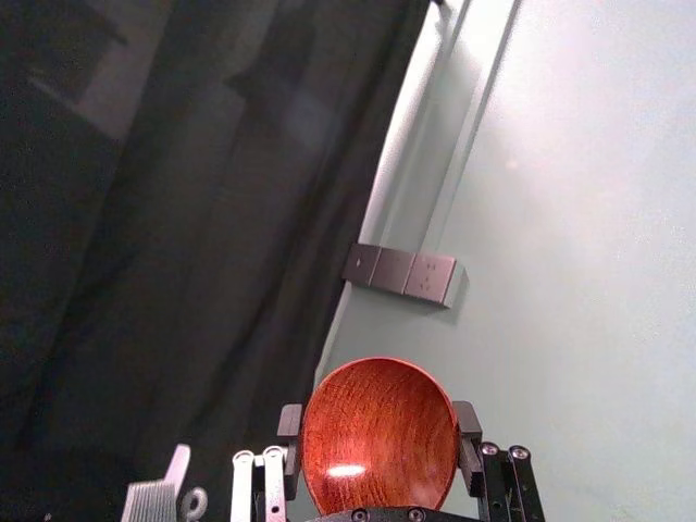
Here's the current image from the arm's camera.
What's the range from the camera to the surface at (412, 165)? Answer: 966 millimetres
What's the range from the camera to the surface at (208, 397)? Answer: 869 millimetres
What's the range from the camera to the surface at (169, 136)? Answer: 771 millimetres
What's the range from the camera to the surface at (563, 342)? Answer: 660 millimetres
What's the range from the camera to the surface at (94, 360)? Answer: 766 millimetres
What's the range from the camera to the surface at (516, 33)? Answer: 873 millimetres
